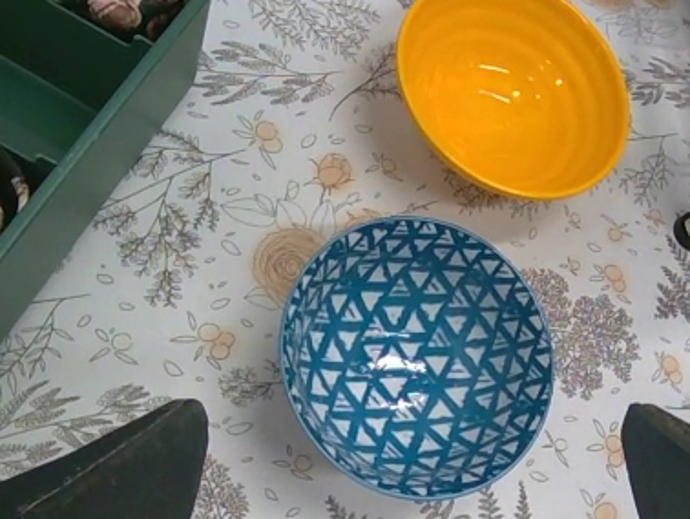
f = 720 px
how far is point column 389, row 499 from the green compartment tray located at column 90, row 159 in real life
The green compartment tray located at column 90, row 159 and point column 389, row 499 sit about 18.8 cm from each other.
how far away is the green compartment tray located at column 90, row 159 from the camera in this shot
From the viewpoint of this photo, the green compartment tray located at column 90, row 159 is 27.1 cm away.
Now determine: point column 382, row 474 or point column 654, row 454, which is farther from the camera?
Looking at point column 382, row 474 and point column 654, row 454, the one further back is point column 382, row 474.
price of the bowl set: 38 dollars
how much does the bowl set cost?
38 dollars
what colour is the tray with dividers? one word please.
green
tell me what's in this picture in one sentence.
a blue and white triangle-patterned bowl and a yellow bowl sit on a floral tablecloth, with part of a green divided tray at the upper left and dark gripper fingers at the bottom corners.
